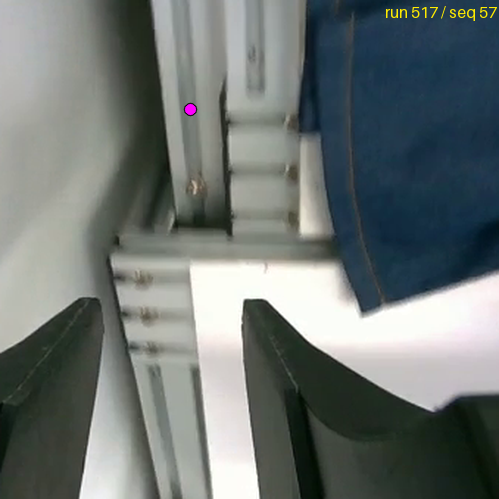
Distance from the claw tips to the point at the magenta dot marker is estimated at 202 mm.
